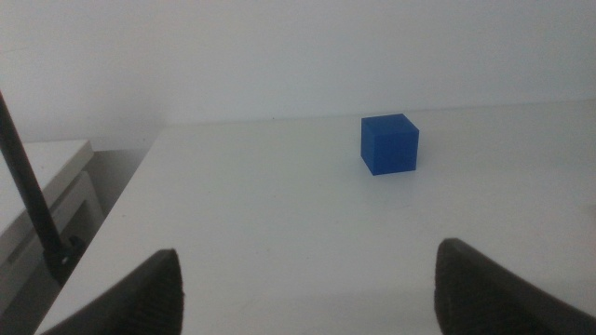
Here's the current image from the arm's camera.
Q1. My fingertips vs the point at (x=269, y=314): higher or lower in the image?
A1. In the image, the fingertips appear higher than the point at (x=269, y=314).

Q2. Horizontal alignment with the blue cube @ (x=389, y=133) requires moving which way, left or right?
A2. Right!

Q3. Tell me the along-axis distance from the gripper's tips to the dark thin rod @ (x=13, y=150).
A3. Approximately 299 millimeters.

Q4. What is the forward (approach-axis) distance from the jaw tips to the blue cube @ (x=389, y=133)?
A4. 341 millimeters ahead.

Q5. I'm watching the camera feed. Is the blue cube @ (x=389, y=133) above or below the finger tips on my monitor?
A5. The blue cube @ (x=389, y=133) appears above the finger tips in the camera image.

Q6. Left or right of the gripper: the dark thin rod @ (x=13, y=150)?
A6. I'd say left.

